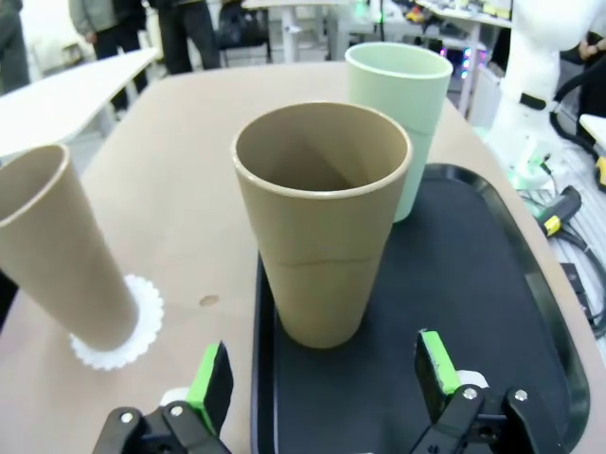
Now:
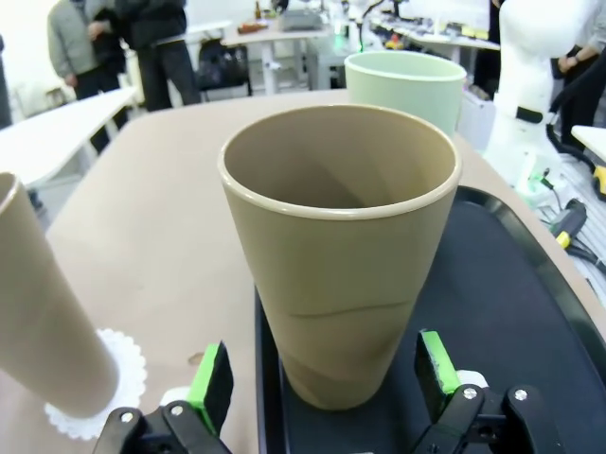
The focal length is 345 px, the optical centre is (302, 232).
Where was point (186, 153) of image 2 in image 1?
[203, 118]
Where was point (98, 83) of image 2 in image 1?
[118, 39]
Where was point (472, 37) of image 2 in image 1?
[493, 15]
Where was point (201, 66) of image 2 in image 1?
[221, 26]
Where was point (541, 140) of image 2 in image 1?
[543, 126]
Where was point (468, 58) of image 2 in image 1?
[489, 34]
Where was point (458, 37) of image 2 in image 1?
[479, 14]
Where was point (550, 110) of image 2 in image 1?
[554, 98]
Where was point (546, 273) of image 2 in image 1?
[520, 253]
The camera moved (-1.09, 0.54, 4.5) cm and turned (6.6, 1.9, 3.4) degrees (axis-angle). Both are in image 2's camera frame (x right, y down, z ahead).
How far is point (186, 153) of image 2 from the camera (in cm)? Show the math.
Same point in image 1: (203, 118)
Lens distortion: too large to triangulate
Estimated depth ≈ 48.1 cm
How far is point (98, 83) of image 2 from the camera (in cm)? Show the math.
Same point in image 1: (118, 39)
Lens distortion: too large to triangulate
Estimated depth ≈ 186.7 cm
